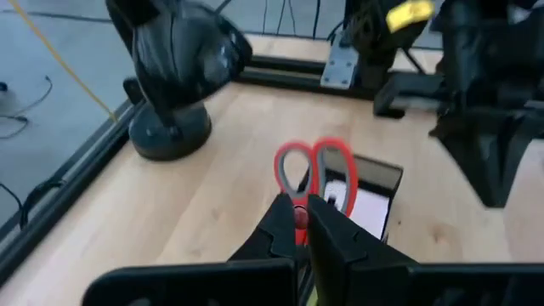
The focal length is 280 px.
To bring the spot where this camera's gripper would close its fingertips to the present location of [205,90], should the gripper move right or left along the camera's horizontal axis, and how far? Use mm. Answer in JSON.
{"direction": "left", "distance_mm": 76}

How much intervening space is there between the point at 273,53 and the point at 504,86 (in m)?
0.418

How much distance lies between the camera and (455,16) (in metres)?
0.239

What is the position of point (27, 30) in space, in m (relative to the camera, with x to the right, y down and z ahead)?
(-2.510, -1.279, 2.777)

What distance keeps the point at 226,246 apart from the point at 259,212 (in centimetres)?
5.7

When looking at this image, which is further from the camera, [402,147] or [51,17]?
[51,17]

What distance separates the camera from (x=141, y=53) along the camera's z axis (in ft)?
0.858

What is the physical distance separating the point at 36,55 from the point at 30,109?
2.767 ft

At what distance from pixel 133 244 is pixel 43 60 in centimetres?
288.2

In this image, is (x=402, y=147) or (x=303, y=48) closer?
(x=402, y=147)

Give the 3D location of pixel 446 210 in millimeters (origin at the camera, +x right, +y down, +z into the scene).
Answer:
(207, 65, 328)

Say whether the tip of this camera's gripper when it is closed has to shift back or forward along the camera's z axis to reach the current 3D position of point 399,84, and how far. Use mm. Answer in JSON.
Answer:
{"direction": "forward", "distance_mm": 110}

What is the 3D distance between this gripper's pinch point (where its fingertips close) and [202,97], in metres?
0.189

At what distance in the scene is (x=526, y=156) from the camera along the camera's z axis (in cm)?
36.6

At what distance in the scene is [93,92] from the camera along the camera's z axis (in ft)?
6.565

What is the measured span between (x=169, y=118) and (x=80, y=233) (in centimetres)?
19.6

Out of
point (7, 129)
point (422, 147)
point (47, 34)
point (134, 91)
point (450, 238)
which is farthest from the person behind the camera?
point (47, 34)

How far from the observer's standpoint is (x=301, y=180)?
0.370 meters

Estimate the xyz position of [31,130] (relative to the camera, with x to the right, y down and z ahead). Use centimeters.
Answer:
(-159.8, -16.7, 178.8)

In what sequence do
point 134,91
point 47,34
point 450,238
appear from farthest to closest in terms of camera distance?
point 47,34 > point 134,91 > point 450,238

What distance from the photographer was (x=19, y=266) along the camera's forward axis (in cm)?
32.7

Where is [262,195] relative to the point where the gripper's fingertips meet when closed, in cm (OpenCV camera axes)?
(-2.6, 3.3, 25.4)

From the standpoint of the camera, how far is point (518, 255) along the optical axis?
0.950 ft

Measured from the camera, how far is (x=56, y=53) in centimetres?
242.6

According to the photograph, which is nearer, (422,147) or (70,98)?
(422,147)

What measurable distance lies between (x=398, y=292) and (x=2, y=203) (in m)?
1.990

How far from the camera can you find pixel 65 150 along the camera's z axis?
163.5 centimetres
